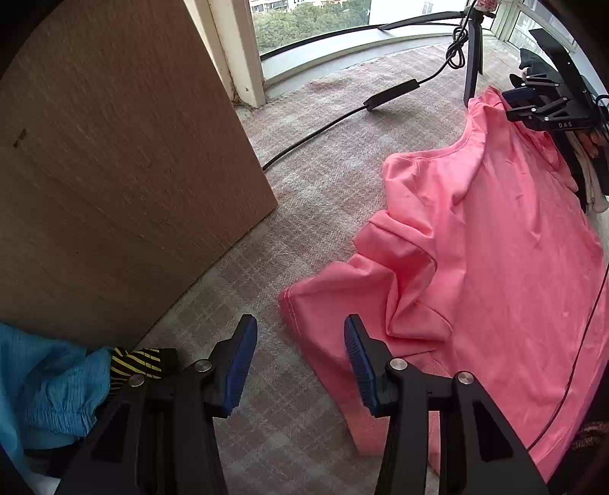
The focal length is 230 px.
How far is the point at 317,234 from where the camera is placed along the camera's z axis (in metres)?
0.174

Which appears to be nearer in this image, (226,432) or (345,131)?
(226,432)

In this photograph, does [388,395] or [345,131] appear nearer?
[388,395]

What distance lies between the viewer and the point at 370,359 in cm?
8.2

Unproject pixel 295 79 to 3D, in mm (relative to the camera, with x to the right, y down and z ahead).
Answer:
(-6, -220, 231)

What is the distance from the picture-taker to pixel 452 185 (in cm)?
16.1

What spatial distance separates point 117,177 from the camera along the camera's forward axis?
0.079 m

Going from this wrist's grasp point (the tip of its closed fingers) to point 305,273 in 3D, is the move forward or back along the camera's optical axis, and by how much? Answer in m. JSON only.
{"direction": "forward", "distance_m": 0.036}

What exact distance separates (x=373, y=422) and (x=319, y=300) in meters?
0.099

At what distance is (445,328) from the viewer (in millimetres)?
130

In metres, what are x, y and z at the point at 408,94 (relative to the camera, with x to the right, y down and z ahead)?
(0.137, -0.206, 0.222)

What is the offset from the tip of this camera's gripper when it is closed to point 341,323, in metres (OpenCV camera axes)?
(0.026, 0.007, 0.010)

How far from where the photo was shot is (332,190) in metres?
0.184

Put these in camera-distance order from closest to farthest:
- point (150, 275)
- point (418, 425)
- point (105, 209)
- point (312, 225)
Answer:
point (418, 425) → point (105, 209) → point (150, 275) → point (312, 225)

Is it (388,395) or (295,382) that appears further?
(295,382)

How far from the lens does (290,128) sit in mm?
206

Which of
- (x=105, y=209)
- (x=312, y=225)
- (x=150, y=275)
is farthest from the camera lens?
(x=312, y=225)

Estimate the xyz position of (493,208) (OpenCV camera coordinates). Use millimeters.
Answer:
(192, -47, 172)

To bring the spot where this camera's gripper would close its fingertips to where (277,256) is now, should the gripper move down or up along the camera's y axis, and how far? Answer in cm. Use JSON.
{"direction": "up", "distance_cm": 3.5}

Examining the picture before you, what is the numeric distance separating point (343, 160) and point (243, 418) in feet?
0.737

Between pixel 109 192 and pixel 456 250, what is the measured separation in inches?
8.80

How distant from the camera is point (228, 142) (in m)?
0.115

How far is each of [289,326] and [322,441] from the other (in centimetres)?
9.4

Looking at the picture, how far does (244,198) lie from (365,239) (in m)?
0.084

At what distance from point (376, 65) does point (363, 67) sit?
26mm

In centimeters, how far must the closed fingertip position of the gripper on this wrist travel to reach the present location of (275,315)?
3.4

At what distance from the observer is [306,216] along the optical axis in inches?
7.04
